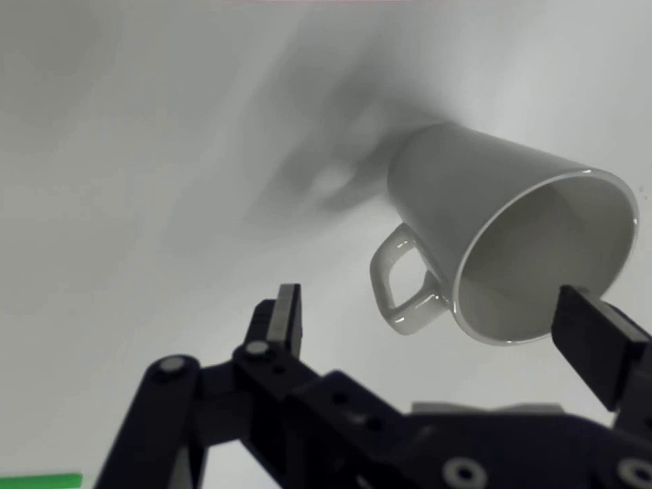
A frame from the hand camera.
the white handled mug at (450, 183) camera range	21.0cm
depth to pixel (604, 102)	29.0cm
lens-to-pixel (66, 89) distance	21.3cm
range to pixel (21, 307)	26.1cm
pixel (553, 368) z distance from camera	42.0cm
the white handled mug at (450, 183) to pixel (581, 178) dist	5.4cm
